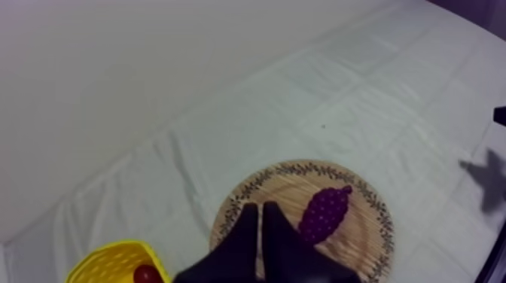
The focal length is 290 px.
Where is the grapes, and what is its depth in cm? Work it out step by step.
Location: (326, 215)
Opposite edges: (307, 204), (342, 221)
Size in pixels = √((342 − 307)² + (221 − 204)²) = 39 px
Real size ≈ 7.2 cm
Distance from the camera = focal length × real size / size in pixels = 290 × 7.2 / 39 = 53.5 cm
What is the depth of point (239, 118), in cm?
71.6
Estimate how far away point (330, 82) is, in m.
0.741
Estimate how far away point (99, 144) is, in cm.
62.5
